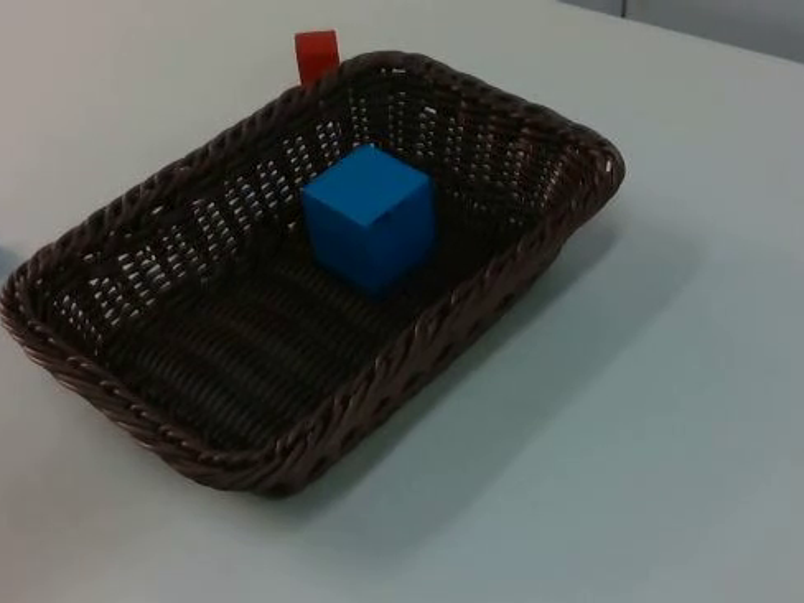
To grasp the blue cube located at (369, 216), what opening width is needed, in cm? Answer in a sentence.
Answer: The true width of the blue cube located at (369, 216) is 7.8 centimeters.
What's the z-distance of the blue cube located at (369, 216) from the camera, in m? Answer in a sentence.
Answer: In this image, the depth of the blue cube located at (369, 216) is roughly 0.505 meters.
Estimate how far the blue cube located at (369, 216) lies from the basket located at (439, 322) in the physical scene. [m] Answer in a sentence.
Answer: The segment joining the basket located at (439, 322) and the blue cube located at (369, 216) has a length of 0.081 meters.
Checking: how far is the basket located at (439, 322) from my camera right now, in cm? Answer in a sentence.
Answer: The estimated depth of the basket located at (439, 322) from the camera is 45.9 centimeters.
